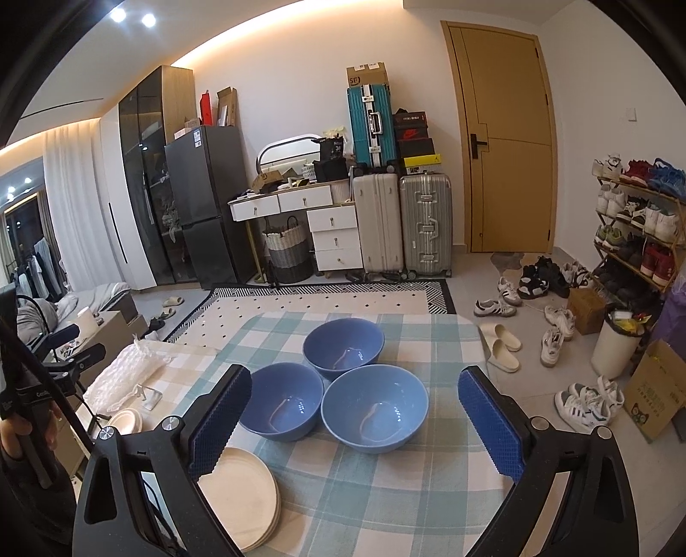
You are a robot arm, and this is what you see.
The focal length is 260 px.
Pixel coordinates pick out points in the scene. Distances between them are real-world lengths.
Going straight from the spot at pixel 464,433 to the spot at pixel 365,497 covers 22 centimeters.
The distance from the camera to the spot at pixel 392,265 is 223 centimeters.
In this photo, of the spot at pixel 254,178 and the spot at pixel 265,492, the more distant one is the spot at pixel 254,178.
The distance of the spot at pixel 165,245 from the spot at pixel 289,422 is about 304 centimeters.
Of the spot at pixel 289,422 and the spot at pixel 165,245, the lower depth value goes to the spot at pixel 289,422.
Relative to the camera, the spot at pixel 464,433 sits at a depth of 44 centimeters.
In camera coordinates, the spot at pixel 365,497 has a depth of 35 centimeters.
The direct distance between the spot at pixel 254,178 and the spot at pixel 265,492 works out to 272 centimeters.
